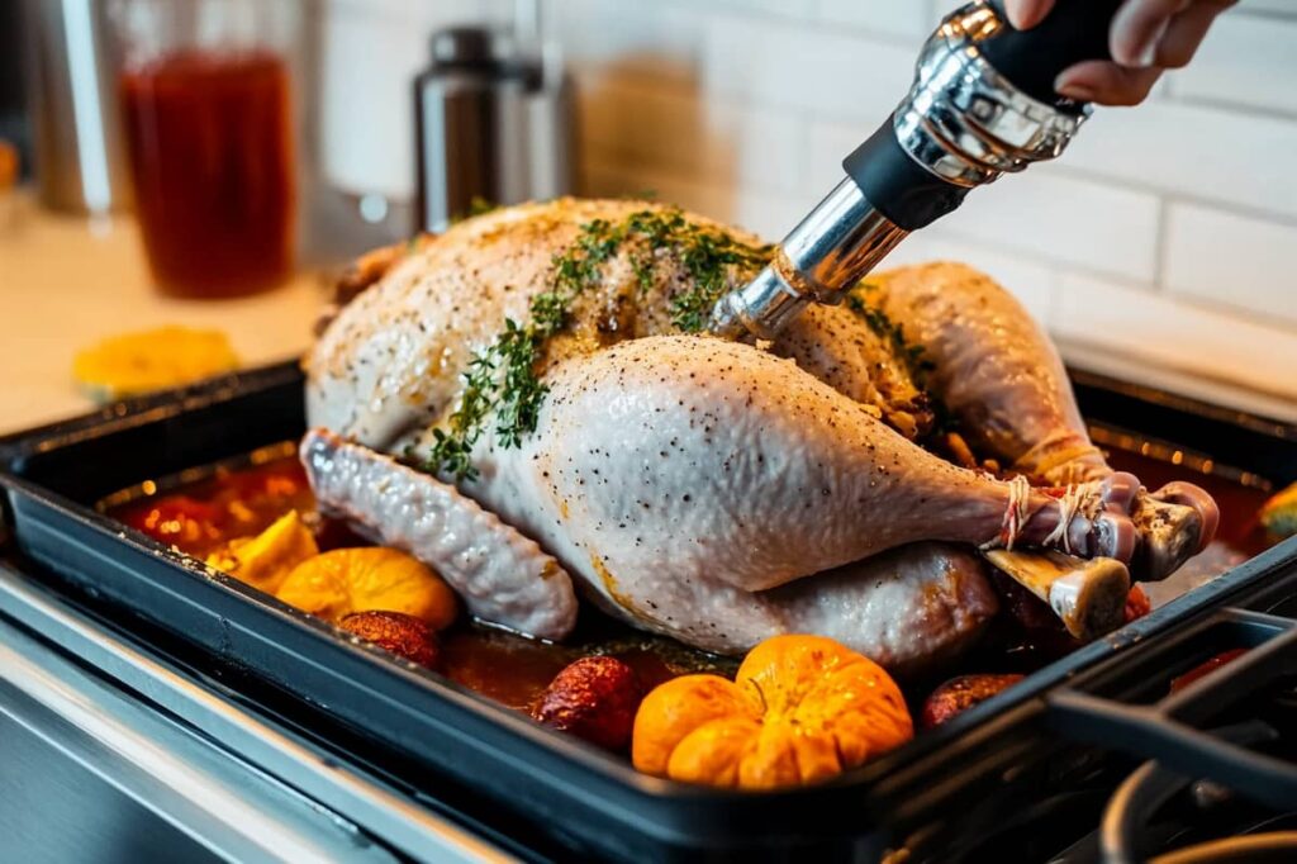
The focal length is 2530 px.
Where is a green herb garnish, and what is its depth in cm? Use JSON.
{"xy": [552, 314], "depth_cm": 107.5}
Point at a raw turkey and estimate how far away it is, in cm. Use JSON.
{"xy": [711, 440], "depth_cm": 96.6}
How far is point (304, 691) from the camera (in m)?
0.955
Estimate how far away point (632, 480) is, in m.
0.986
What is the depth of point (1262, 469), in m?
1.159
